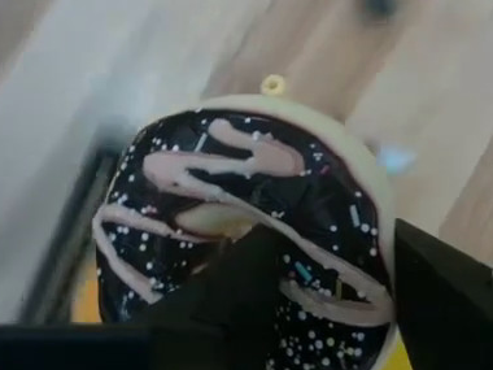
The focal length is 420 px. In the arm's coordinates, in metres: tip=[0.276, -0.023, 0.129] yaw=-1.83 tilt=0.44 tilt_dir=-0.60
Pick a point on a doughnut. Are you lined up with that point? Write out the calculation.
Doughnut: pixel (228, 208)
Spot straight below the gripper: (334, 238)
Error right in the image: about -0.027 m
Error up in the image: about 0.007 m
Image right, in the arm's axes = (cos(yaw), sin(yaw)) = (cos(-1.83), sin(-1.83)) = (-0.256, -0.967)
Image up, in the arm's axes = (-sin(yaw), cos(yaw)) = (0.967, -0.256)
Move = error right * image right + error up * image up = -0.027 * (-0.256, -0.967) + 0.007 * (0.967, -0.256) = (0.014, 0.024) m
Goal = tip + move = (0.276, -0.023) + (0.014, 0.024) = (0.290, 0.001) m
Length of the move = sqrt(0.014^2 + 0.024^2) = 0.028 m
Lined up (within 0.02 m)? 0.028 >= 0.02, so no
